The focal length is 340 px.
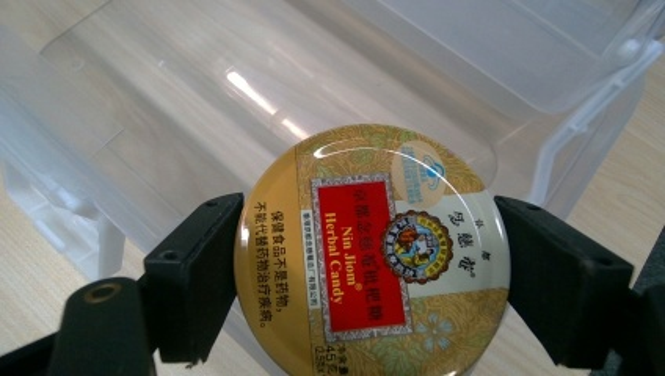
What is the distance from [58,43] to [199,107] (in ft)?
0.389

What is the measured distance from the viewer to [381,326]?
7.5cm

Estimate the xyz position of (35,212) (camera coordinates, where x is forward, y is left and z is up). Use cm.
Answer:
(15.8, 13.9, -1.2)

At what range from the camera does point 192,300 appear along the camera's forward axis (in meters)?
0.065

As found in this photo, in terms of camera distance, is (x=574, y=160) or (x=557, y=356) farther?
(x=574, y=160)

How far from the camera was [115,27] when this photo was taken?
25.4 centimetres

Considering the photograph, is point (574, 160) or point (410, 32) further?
point (410, 32)

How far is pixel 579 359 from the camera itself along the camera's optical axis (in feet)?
0.219

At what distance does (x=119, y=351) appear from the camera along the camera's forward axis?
4.8cm

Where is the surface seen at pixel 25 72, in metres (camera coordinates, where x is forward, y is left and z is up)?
(0.239, 0.215, 0.081)

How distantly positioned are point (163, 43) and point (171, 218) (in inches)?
5.33

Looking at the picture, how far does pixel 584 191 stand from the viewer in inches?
9.23

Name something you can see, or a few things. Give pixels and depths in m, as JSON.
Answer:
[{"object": "round candy tin", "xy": [374, 254], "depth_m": 0.078}]

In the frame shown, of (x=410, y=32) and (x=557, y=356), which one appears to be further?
(x=410, y=32)

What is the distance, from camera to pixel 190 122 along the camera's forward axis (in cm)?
23.4

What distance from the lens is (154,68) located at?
9.66 inches

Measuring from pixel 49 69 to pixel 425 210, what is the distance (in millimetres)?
288

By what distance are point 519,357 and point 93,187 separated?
0.234 metres
